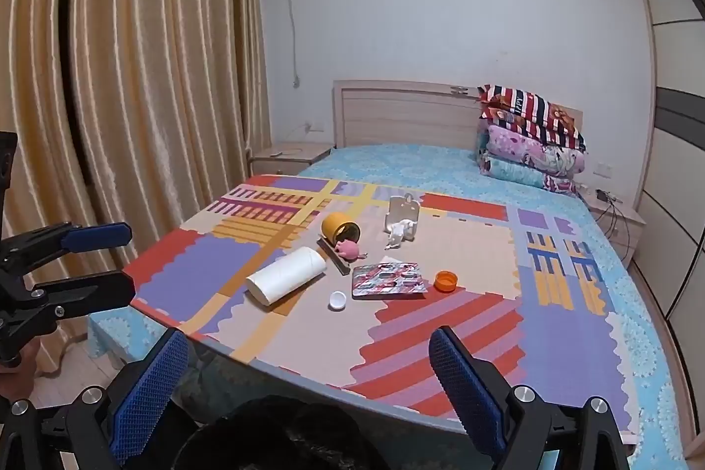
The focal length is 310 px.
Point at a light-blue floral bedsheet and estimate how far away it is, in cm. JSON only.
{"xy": [413, 164], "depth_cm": 164.8}
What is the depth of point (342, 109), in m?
2.092
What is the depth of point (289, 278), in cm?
38.3
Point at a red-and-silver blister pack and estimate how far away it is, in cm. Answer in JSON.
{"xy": [389, 281], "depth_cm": 38.0}
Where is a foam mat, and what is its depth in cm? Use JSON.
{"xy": [413, 323], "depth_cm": 33.0}
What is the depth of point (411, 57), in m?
1.679
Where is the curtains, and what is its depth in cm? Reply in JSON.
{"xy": [117, 75], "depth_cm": 107.5}
